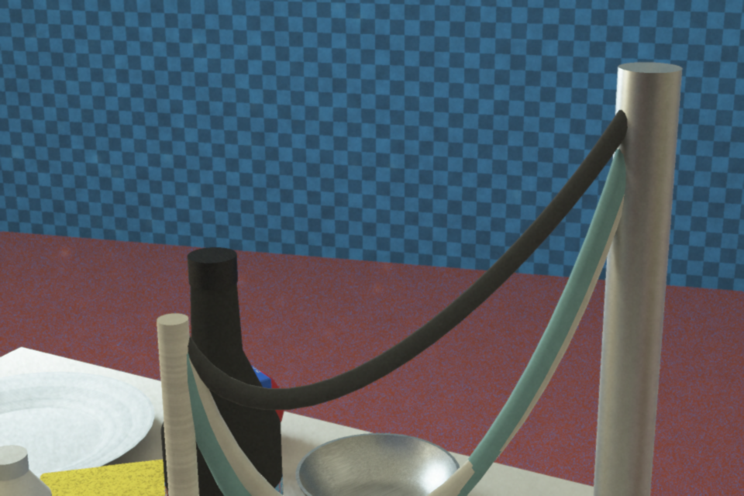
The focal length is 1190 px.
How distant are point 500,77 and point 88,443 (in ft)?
9.841

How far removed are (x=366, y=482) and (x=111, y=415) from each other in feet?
0.926

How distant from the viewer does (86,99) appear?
437.0 centimetres

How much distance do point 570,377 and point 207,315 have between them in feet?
8.842

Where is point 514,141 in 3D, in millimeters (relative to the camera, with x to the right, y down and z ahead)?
(480, -358, 3998)

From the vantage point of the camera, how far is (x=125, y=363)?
134.94 inches

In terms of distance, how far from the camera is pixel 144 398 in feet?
3.866

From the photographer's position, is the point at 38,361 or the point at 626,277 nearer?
the point at 626,277

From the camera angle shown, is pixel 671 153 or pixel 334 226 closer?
pixel 671 153

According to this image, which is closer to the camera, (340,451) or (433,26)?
(340,451)

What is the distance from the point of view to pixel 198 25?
13.673 feet

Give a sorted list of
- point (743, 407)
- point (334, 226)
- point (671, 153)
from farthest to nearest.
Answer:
point (334, 226) > point (743, 407) > point (671, 153)

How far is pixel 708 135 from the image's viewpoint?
3.826 metres

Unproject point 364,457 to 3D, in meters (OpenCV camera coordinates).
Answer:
(-0.007, 0.188, 1.066)

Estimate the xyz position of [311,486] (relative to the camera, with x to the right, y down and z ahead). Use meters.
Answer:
(-0.052, 0.203, 1.016)

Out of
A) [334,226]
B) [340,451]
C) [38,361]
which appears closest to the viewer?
[340,451]

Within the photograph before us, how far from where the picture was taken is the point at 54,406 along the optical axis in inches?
47.19

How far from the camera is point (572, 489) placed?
1045mm

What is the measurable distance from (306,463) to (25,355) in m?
0.455

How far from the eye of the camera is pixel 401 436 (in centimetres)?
106.9

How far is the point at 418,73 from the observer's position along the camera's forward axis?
4.013 m

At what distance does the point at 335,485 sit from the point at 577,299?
562 mm

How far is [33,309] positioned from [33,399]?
2.740 m
